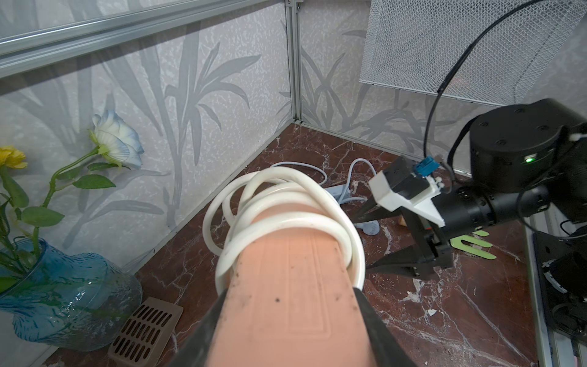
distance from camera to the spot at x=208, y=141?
Close to 22.2 in.
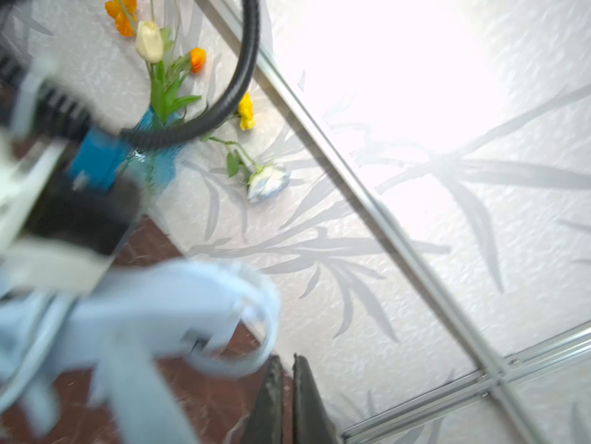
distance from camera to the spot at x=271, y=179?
Close to 17.4 in.
